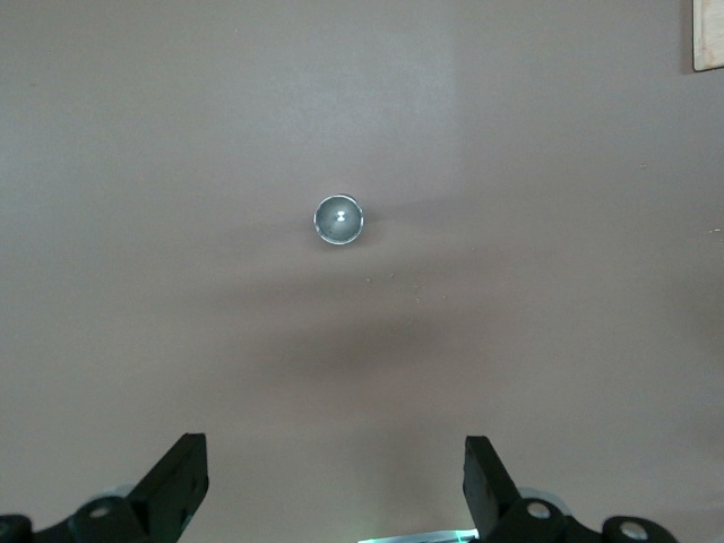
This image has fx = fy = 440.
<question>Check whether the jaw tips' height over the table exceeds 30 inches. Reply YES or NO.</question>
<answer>NO</answer>
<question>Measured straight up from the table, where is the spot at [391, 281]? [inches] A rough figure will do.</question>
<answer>0 inches</answer>
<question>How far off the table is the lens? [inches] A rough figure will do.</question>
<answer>21 inches</answer>
